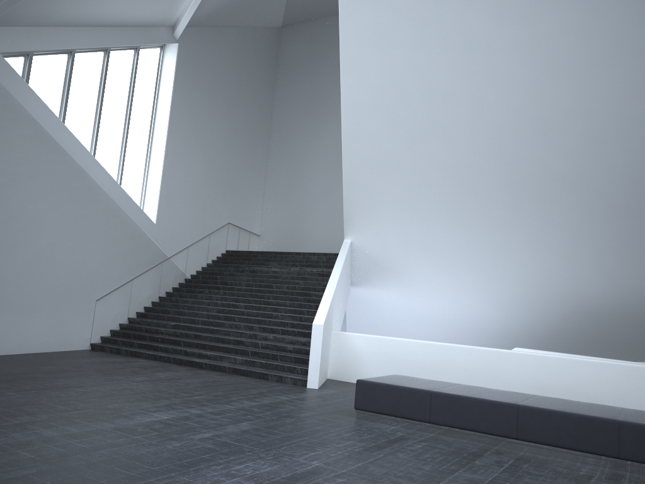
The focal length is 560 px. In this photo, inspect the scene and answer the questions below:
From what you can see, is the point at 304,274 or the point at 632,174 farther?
the point at 304,274

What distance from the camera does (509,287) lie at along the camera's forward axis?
14386mm

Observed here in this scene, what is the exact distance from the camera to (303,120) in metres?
25.2

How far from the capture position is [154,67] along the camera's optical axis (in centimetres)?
1767

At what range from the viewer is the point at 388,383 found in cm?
809

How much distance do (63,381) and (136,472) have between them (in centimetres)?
507

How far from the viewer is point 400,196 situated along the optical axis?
14431mm

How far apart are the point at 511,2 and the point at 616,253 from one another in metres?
5.72

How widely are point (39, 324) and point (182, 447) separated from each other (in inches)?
339

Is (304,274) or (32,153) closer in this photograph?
(32,153)

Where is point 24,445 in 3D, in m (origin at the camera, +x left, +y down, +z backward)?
(2.83, 1.94, -5.31)

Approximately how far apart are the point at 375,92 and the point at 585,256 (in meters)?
5.92

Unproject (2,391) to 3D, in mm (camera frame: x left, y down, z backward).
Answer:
(4490, 2101, -7846)

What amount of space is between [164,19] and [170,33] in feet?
3.53

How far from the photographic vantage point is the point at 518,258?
1350 centimetres

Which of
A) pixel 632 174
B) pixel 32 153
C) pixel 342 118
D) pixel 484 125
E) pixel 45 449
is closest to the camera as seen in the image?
pixel 45 449

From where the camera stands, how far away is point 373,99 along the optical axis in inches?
501

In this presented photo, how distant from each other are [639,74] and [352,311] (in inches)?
496

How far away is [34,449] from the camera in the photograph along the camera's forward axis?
524 centimetres

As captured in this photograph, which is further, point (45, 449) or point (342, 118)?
point (342, 118)

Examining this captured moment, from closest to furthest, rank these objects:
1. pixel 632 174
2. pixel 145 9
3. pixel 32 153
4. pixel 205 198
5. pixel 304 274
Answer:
pixel 632 174
pixel 32 153
pixel 145 9
pixel 304 274
pixel 205 198

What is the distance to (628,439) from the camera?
253 inches

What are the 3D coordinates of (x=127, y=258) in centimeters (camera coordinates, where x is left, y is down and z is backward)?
(553, 47, -1585)
